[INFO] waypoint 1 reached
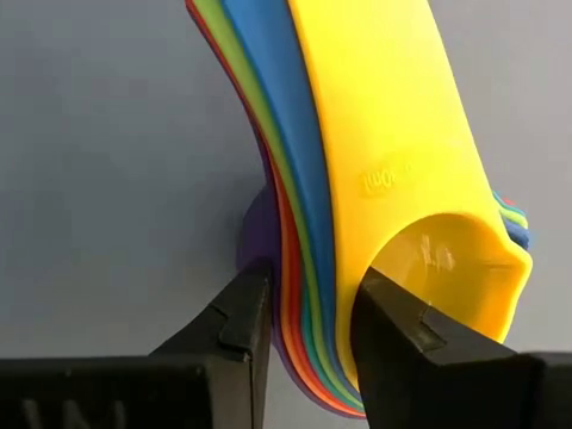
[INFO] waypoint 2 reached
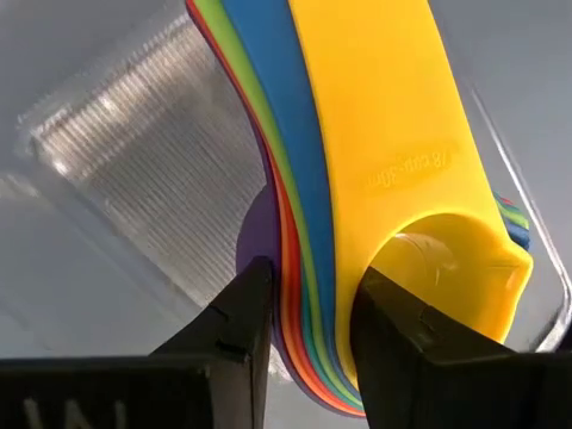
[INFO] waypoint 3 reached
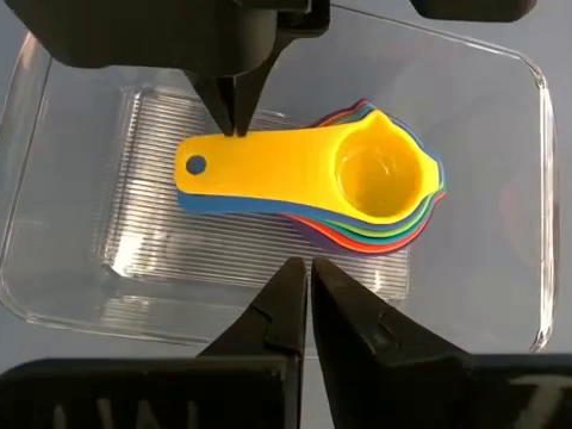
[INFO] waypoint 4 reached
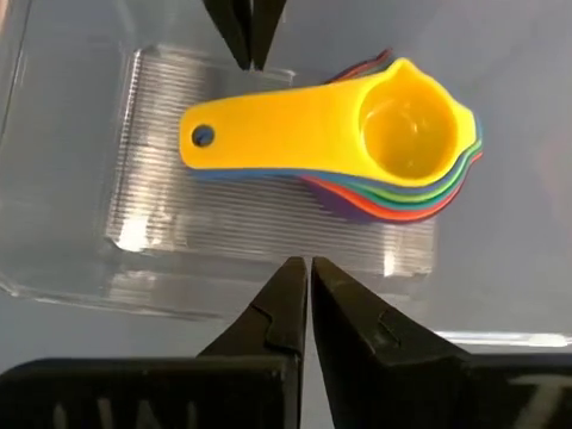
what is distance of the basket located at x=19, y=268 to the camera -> about 20.8 centimeters
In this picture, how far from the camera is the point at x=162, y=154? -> about 22.9 centimeters
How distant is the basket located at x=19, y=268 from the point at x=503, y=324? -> about 30.2 centimeters
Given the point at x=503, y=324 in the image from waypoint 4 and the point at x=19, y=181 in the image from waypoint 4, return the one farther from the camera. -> the point at x=503, y=324 in the image from waypoint 4
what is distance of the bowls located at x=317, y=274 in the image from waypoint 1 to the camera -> about 9.2 centimeters
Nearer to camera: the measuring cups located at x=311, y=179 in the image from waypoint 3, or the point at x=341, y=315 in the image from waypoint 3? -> the point at x=341, y=315 in the image from waypoint 3
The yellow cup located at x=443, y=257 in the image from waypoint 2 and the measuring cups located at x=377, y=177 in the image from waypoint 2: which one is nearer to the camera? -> the measuring cups
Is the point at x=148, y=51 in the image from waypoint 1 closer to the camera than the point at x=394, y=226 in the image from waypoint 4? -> yes
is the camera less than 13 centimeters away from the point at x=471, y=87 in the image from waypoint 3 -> no
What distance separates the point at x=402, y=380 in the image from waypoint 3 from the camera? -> about 4.7 centimeters
